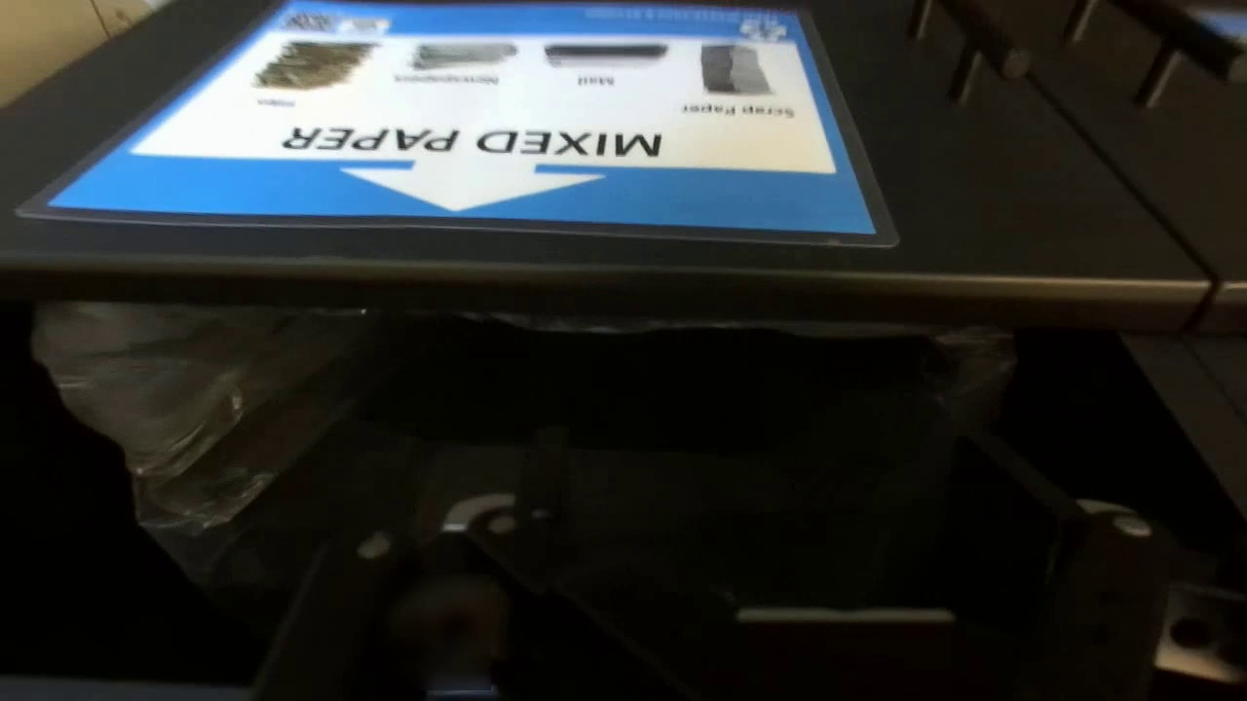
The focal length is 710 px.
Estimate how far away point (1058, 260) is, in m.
0.227
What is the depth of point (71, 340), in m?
0.273
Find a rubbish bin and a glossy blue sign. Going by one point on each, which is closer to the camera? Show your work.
Rubbish bin: pixel (469, 279), depth ≈ 22.7 cm
Glossy blue sign: pixel (469, 115), depth ≈ 29.6 cm
Comparison: 22.7 < 29.6
Closer to the camera: rubbish bin
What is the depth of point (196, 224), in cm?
23.8
